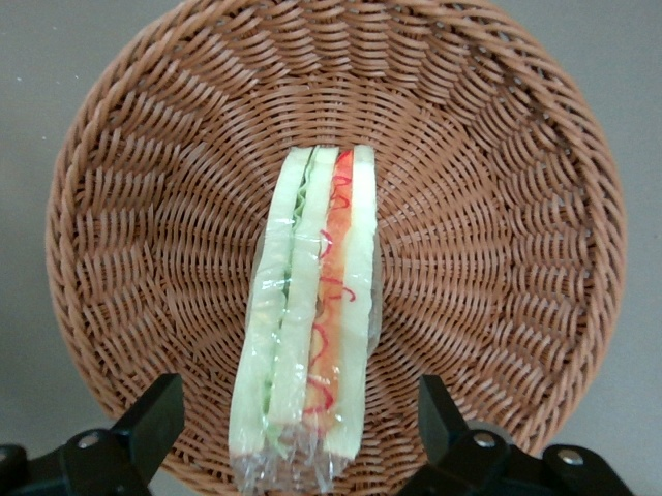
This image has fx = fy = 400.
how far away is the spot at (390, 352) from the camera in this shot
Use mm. 253
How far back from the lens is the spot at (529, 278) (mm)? 230
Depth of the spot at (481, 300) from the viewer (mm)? 244
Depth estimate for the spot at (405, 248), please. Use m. 0.241
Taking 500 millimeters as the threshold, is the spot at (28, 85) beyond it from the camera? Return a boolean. false
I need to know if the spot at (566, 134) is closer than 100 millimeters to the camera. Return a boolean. false
